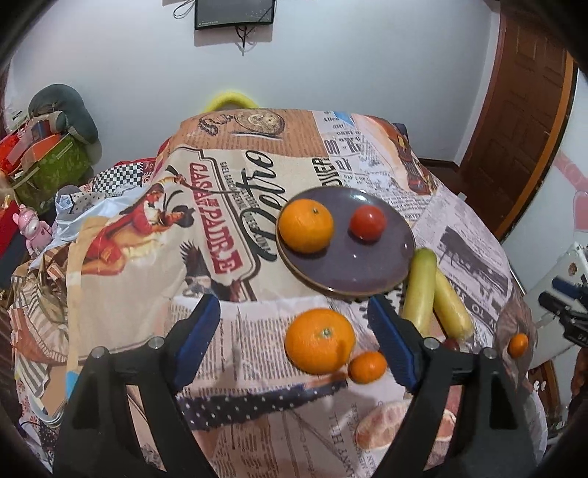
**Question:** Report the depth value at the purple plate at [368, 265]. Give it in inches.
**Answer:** 11.0

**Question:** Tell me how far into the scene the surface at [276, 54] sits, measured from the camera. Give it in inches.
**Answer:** 36.7

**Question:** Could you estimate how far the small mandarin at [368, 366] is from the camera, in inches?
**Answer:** 6.7

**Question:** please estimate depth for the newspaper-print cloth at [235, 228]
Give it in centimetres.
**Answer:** 30.7

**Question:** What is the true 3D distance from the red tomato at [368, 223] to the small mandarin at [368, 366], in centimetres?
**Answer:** 17.6

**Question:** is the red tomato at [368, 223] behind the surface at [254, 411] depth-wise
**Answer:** yes

